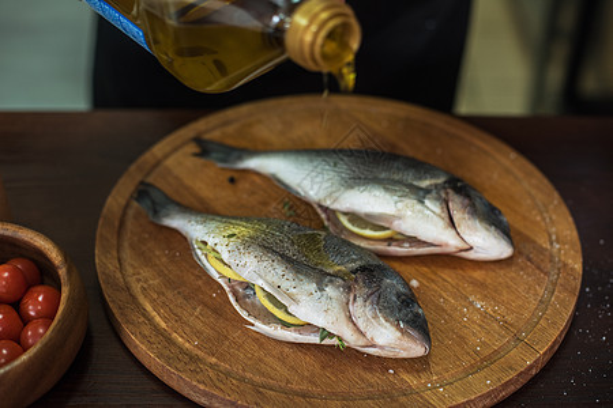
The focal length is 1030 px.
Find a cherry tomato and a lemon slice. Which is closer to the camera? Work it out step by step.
Cherry tomato: pixel (40, 302), depth ≈ 72.2 cm
Lemon slice: pixel (364, 226), depth ≈ 82.0 cm
Comparison: 72.2 < 82.0
Closer: cherry tomato
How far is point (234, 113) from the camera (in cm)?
93.7
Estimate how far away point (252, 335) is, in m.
0.747
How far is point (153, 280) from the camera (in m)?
0.782
